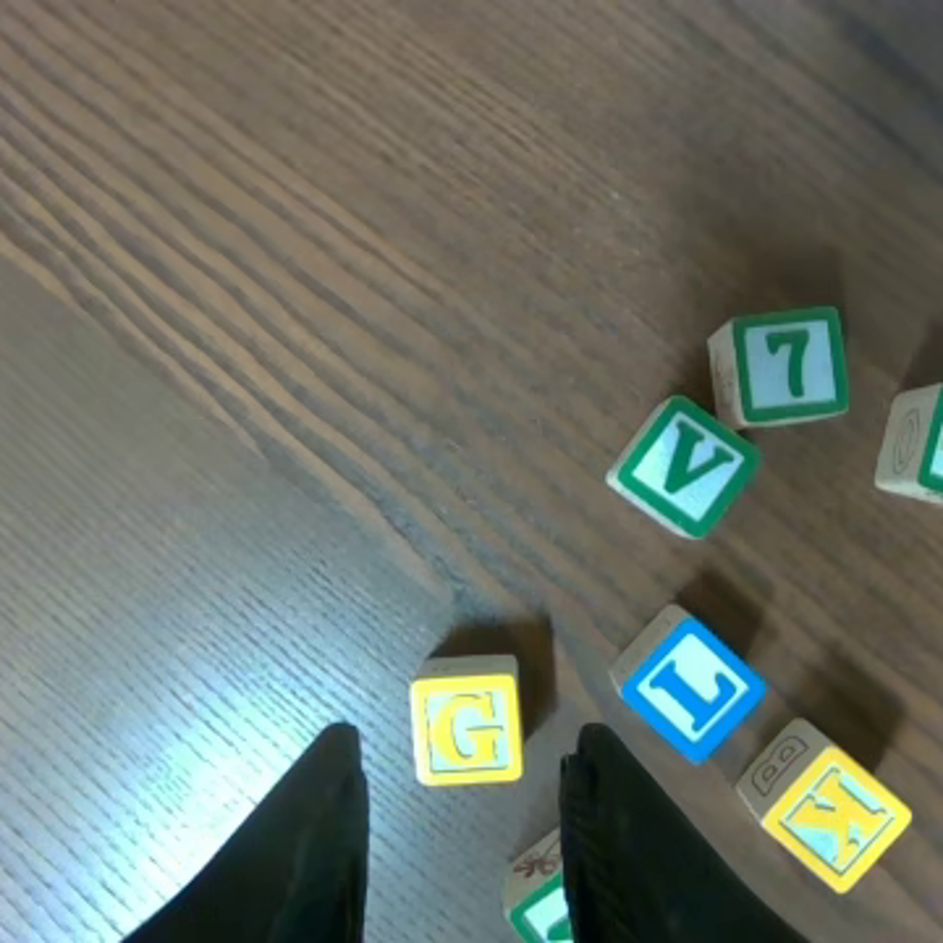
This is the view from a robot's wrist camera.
If we keep only the pixel columns to the left of the blue-edged block seen at x=692, y=690's center, is the yellow-faced cube seen at x=464, y=690's center kept?

Yes

Does the blue-edged block seen at x=692, y=690 fall inside the left half of the frame?

No

If objects in the photo were listed from top to bottom, which of the green-lettered cube seen at x=687, y=467 or the blue-edged block seen at x=692, y=690 would come earlier?

The green-lettered cube

In a coordinate system for this image where y increases upward, would the yellow-faced cube seen at x=464, y=690 get a lower y value than the green-lettered cube seen at x=687, y=467?

Yes

Seen from the camera, in which direction would pushing the green-lettered cube seen at x=687, y=467 sideways first bring it nearer to the yellow-faced cube seen at x=464, y=690: left or right?

Left

